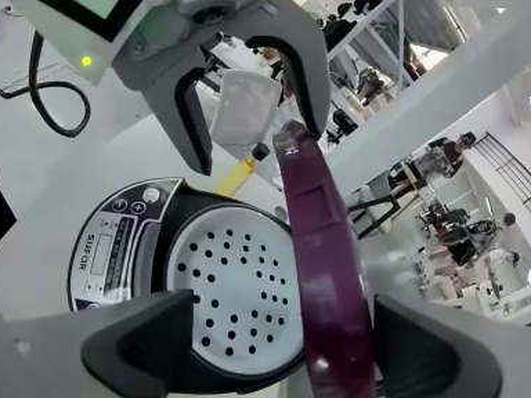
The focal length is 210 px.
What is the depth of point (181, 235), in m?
0.23
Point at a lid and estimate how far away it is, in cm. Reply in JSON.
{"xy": [328, 274], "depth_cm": 9.6}
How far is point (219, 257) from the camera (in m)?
0.29
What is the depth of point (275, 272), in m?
0.35
